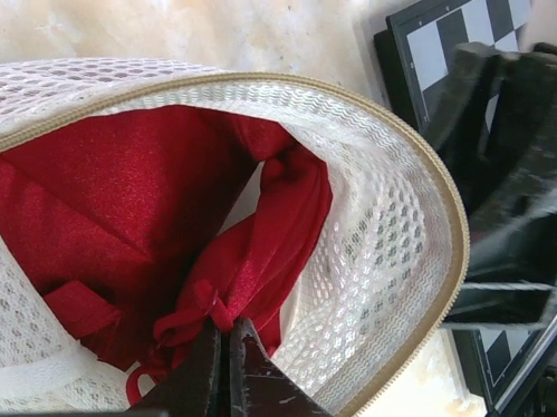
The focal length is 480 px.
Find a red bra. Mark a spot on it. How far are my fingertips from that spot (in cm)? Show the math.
Where the fingertips would meet: at (228, 330), depth ≈ 14.9 cm
Red bra: at (138, 201), depth ≈ 17.1 cm
Forward = object depth − fingertip depth = 17.1 − 14.9 = 2.2 cm
Right of the fingertips ≈ -3.2 cm
Down from the fingertips ≈ -4.3 cm
Straight-line distance = √(forward² + right² + down²) = √(2.2² + (-3.2)² + (-4.3)²) = 5.8 cm
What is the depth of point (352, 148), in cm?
13.7
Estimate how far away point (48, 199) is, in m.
0.168
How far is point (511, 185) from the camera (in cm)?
18.1
